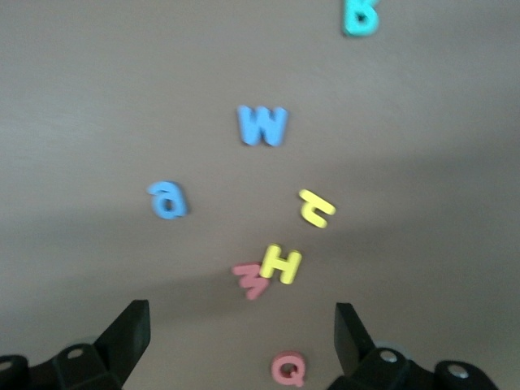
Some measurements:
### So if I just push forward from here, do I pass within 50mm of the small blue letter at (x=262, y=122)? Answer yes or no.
No

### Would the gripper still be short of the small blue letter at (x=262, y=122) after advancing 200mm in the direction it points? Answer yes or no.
No

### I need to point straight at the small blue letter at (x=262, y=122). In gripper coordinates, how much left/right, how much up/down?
10mm right; 117mm up

